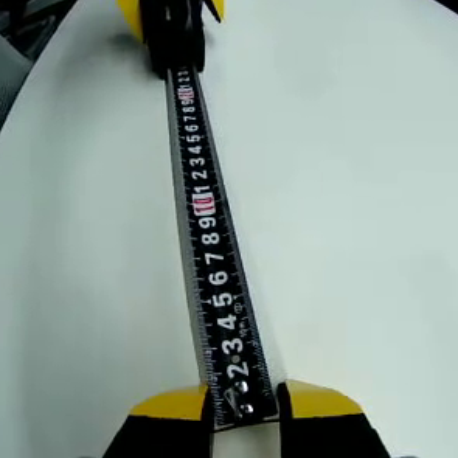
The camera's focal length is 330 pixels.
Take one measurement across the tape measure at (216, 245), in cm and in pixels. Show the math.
Physical size ≈ 2.6 cm
Edge pixels: (182, 254), (236, 241)
Size in pixels = √((236 - 182)² + (254 - 241)²) = 56 px
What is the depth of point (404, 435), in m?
0.110
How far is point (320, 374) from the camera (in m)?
0.128
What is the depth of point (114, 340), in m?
0.140
